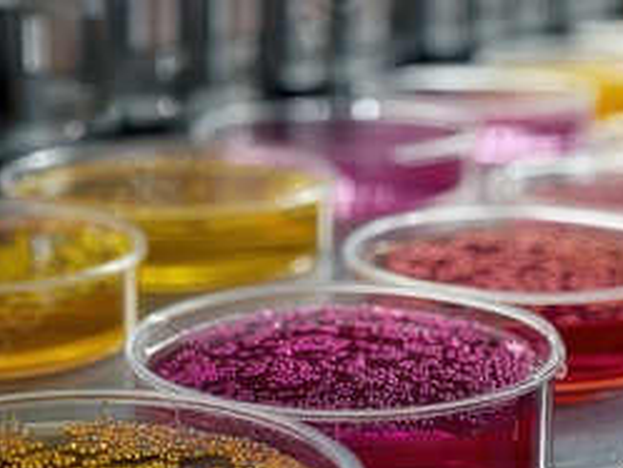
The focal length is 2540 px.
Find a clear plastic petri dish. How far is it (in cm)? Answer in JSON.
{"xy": [376, 389], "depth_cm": 53.3}
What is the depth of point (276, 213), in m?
0.638
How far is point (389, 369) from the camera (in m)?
0.545
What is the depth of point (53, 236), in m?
0.632
